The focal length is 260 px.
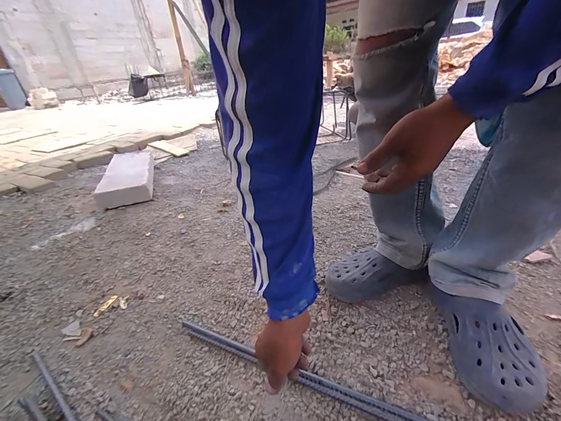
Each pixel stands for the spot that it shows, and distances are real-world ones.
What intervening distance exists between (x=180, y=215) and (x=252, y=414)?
730 millimetres

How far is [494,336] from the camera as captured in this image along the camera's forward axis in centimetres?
39.3

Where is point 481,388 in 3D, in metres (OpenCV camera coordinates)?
(0.272, 0.240, 0.355)

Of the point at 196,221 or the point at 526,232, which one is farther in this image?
the point at 196,221

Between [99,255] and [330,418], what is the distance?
2.508 feet

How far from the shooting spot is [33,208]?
1083 millimetres

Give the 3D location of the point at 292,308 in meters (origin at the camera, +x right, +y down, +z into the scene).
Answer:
(0.016, 0.125, 0.333)

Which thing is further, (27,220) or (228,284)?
(27,220)

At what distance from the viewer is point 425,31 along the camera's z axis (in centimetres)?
36.8

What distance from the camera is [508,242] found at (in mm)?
367

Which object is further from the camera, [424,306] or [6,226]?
[6,226]

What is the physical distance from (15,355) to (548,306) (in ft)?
3.363

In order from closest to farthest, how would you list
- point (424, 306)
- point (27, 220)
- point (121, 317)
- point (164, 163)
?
point (424, 306)
point (121, 317)
point (27, 220)
point (164, 163)

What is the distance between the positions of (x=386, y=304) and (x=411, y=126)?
37.1 cm

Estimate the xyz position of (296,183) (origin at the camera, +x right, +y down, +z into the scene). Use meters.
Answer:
(0.017, -0.030, 0.292)

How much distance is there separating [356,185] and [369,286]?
549 millimetres

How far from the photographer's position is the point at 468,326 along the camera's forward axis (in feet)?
1.334

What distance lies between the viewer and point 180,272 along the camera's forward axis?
0.693 meters

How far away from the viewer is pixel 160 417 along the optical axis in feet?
1.333

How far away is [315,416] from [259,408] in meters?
0.085

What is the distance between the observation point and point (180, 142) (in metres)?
1.982

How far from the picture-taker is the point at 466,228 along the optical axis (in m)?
0.444

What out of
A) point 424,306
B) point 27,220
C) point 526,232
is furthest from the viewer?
point 27,220
